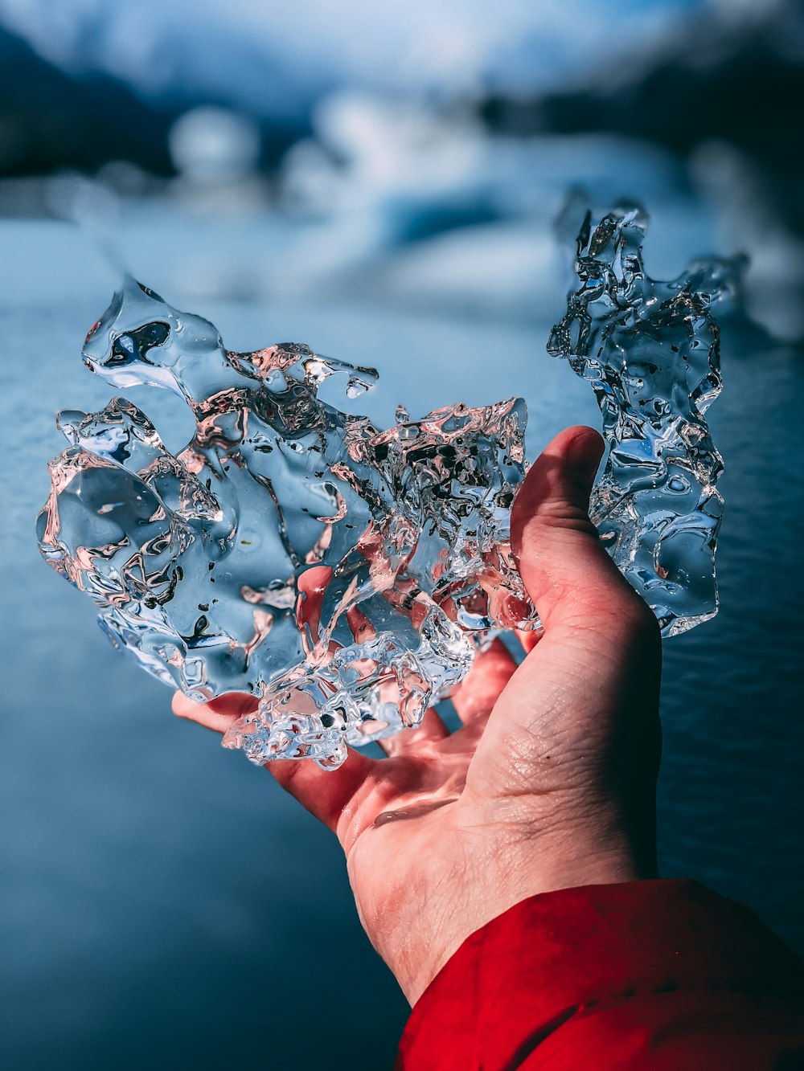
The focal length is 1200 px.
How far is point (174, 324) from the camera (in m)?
0.351
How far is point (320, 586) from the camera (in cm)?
37.3
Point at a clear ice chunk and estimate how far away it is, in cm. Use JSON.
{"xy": [370, 510], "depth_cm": 37.4}
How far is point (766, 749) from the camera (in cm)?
47.3
